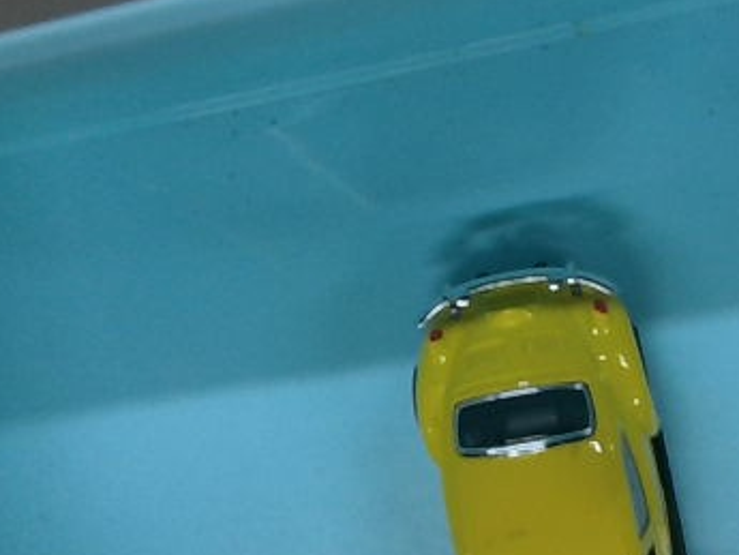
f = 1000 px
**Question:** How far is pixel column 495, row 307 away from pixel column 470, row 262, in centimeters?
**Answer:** About 1.9 centimeters

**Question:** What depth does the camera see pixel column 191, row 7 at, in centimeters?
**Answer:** About 11.5 centimeters

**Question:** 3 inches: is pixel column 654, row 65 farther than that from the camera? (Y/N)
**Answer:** Y

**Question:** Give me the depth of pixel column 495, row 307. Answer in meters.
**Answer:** About 0.191 meters

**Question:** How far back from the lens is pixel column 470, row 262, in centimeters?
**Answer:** About 20.7 centimeters

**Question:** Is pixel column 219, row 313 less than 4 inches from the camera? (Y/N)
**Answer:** N

